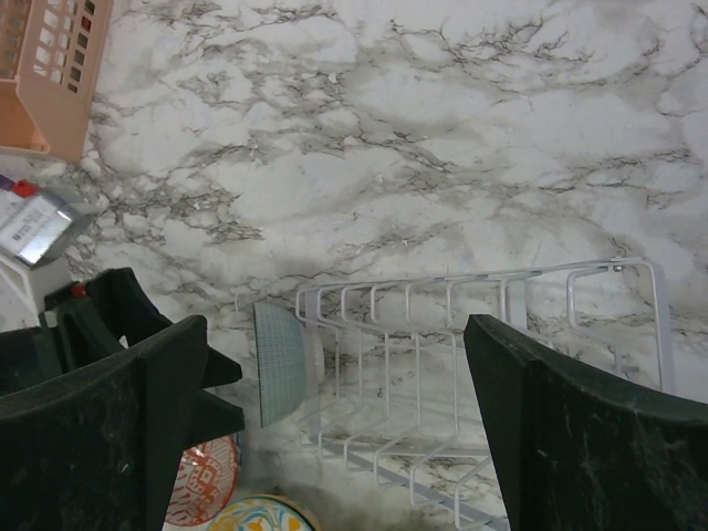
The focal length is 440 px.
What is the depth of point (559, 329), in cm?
39.1
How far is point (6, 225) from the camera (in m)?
0.232
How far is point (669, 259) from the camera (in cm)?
37.3
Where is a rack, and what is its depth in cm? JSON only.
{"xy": [394, 412], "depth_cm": 42.2}
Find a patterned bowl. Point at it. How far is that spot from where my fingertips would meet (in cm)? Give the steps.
Where the fingertips would meet: at (336, 321), depth ~ 14.9 cm
Patterned bowl: at (263, 513), depth ~ 38.0 cm
Forward = object depth - fingertip depth = 38.0 - 14.9 = 23.1 cm
Right of the fingertips ~ -7.4 cm
Down from the fingertips ~ 19.8 cm
Distance = sqrt(forward**2 + right**2 + down**2) = sqrt(23.1**2 + (-7.4)**2 + 19.8**2) = 31.3 cm
